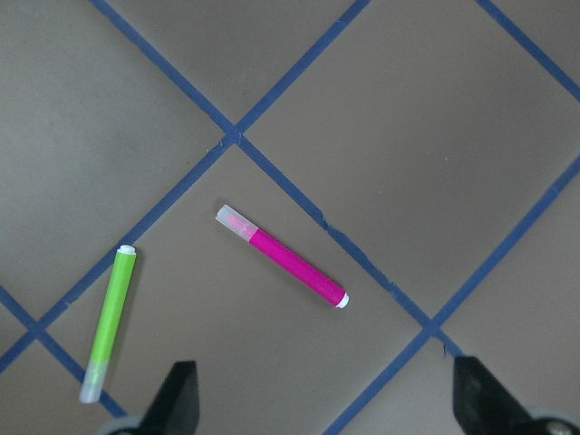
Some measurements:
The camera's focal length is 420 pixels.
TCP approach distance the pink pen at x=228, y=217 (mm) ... 206
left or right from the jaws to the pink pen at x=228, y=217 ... left
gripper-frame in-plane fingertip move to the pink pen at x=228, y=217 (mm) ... 66 to the left and 36 up
